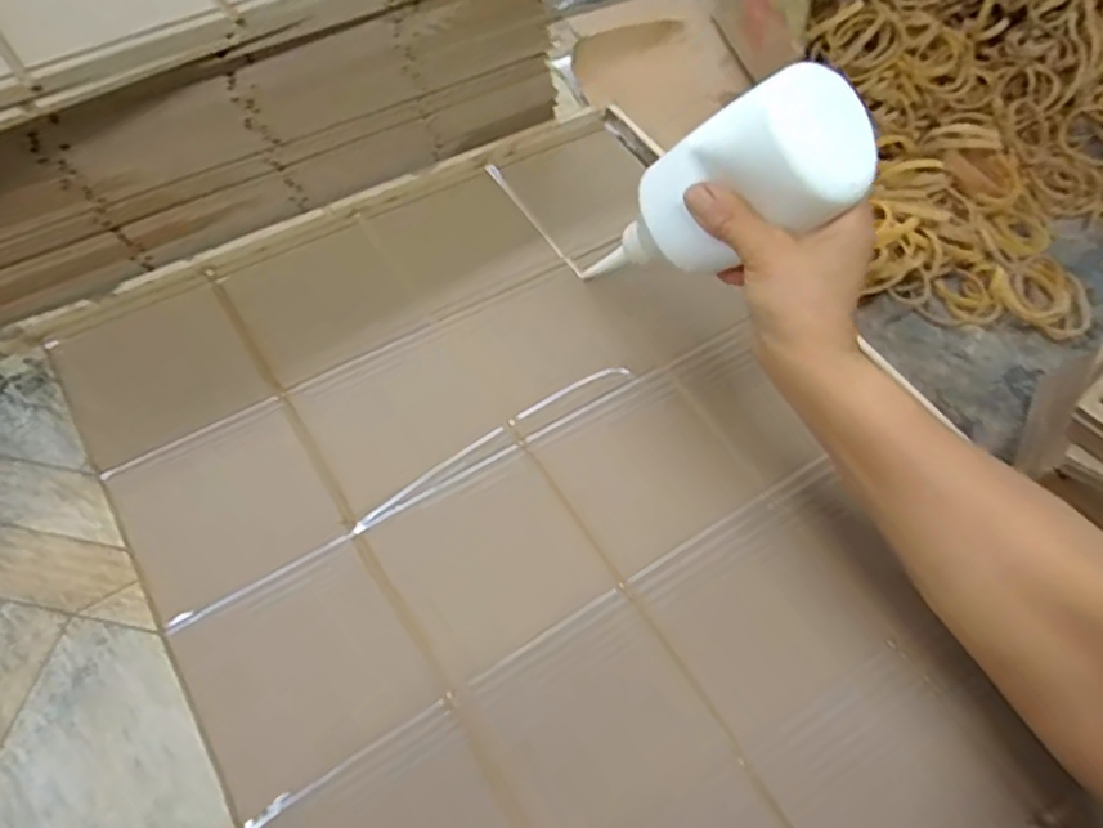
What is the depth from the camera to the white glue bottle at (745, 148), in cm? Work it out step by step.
Edges: (586, 279), (863, 102)
Actual span parallel to the image plane ≈ 17.2 cm
Apparent span = √((863 − 586)² + (279 − 102)²) = 329 px
Focal length ≈ 760 px
Depth = focal length × actual span ÷ apparent span = 760 × 17.2 ÷ 329 = 39.7 cm
